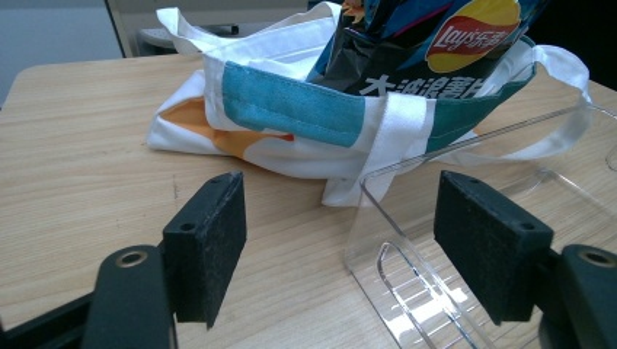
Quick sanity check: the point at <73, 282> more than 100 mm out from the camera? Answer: yep
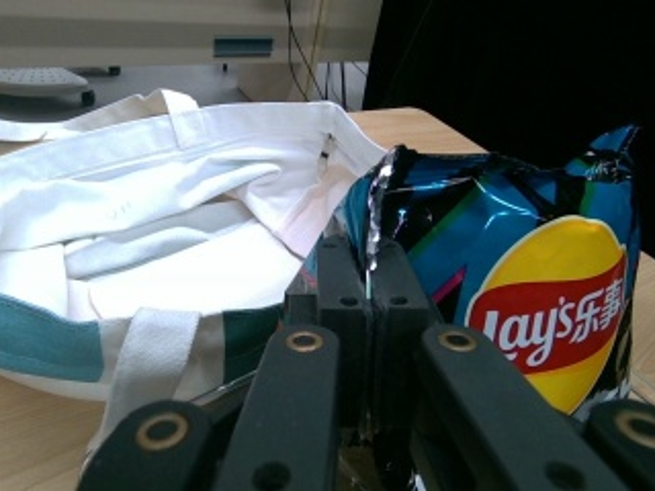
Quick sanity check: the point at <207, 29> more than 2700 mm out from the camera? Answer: nope
